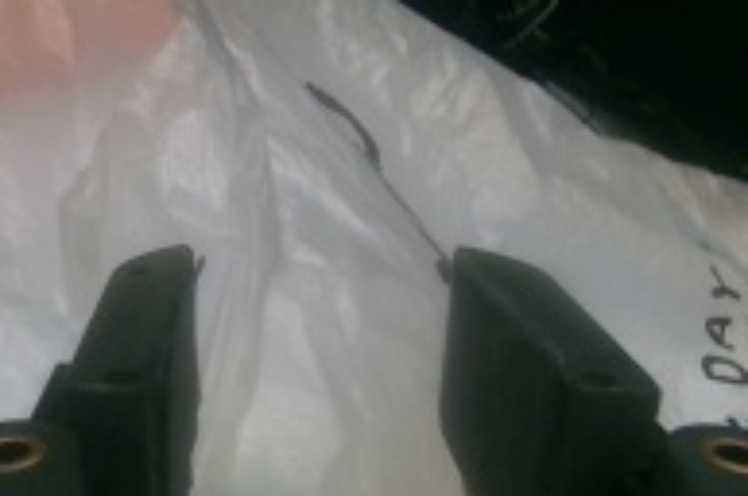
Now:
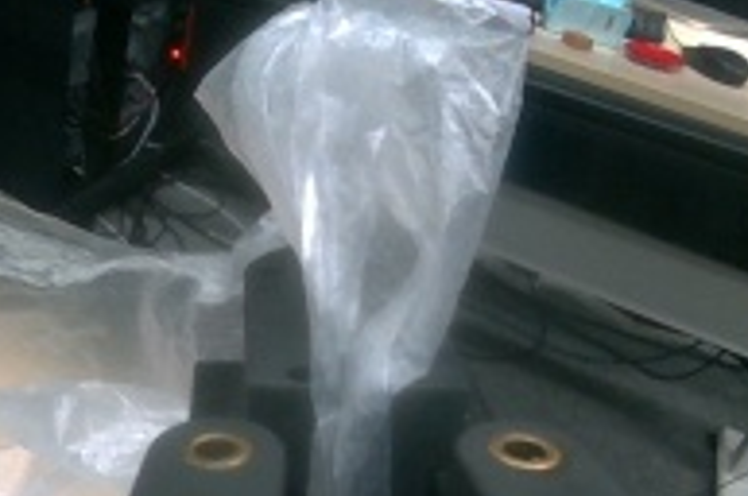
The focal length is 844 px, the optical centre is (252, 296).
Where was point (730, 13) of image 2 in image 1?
out of view
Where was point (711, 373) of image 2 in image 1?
out of view
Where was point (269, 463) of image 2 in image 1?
on the gripper
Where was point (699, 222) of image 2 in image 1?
out of view
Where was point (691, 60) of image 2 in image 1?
out of view
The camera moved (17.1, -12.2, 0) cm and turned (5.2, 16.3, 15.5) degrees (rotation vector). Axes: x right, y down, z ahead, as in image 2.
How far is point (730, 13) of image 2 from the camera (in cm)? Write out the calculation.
In image 1: out of view, so can't triangulate
Depth ~ 128.9 cm
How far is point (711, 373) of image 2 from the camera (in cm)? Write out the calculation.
In image 1: out of view, so can't triangulate
Depth ~ 181.3 cm
